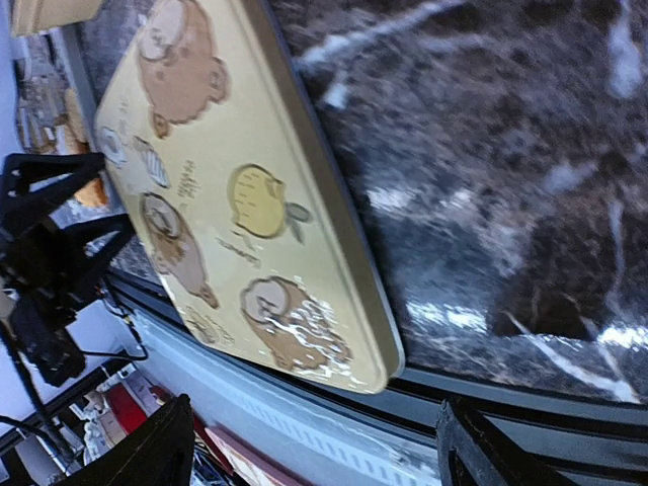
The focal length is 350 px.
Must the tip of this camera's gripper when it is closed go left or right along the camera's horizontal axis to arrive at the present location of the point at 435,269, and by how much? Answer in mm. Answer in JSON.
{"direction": "right", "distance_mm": 37}

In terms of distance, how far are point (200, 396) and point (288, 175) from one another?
374 mm

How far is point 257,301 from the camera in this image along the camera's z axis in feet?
0.52

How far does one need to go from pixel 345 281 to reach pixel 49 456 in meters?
1.10

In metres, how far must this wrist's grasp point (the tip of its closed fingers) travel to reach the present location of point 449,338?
0.05

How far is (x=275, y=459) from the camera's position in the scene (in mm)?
326

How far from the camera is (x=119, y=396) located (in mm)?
708

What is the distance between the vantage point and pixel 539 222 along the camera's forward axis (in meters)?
0.07

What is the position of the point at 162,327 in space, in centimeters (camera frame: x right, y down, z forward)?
(-16.7, 9.2, 34.9)

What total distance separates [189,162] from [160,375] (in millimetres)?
522

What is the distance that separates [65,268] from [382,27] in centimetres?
25.4

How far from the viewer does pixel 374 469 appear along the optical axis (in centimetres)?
19.2

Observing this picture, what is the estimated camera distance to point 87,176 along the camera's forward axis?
7.33 inches

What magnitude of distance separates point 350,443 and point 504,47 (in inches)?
8.44

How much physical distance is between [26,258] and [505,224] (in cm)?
25.0

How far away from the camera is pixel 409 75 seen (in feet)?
0.26

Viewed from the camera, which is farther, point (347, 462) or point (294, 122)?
point (347, 462)

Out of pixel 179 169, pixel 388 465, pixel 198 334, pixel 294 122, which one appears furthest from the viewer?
pixel 198 334

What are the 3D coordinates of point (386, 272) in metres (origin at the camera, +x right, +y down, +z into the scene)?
(0.024, 0.010, 0.116)

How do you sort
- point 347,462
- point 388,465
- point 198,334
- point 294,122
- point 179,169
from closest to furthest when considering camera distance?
point 294,122 < point 179,169 < point 388,465 < point 347,462 < point 198,334

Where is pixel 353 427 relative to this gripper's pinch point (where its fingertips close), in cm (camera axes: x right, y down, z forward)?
(2.2, 5.3, 8.5)

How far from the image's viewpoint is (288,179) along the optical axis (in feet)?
0.37

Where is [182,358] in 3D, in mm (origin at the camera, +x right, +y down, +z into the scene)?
(-145, 126, 348)

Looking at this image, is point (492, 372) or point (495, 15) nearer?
point (495, 15)

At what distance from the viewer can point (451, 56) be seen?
0.07m

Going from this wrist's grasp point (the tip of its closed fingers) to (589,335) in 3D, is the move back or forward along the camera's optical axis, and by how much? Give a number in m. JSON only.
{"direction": "back", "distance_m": 0.018}

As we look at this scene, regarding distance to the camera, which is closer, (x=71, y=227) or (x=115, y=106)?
(x=115, y=106)
